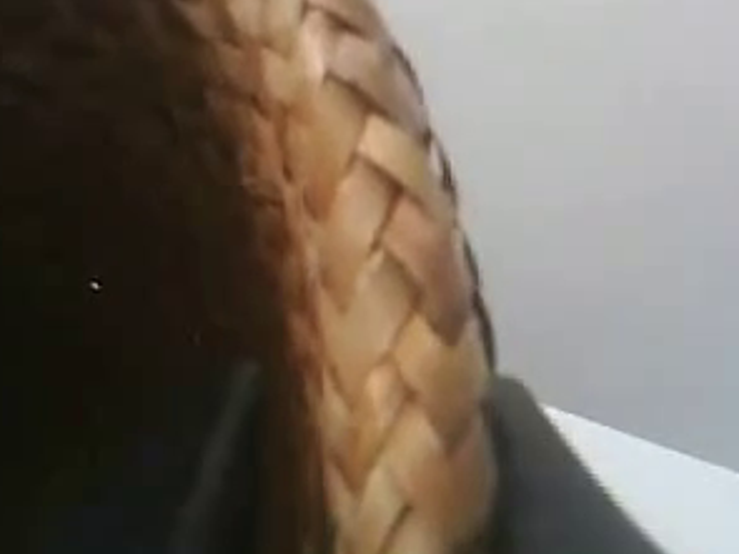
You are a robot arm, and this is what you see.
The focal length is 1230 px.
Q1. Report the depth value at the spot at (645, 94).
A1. around 98.6 centimetres

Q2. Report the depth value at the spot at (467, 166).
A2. around 105.4 centimetres

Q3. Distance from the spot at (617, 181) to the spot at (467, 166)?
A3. around 12.6 centimetres

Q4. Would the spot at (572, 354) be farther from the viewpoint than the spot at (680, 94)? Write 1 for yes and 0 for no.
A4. 1

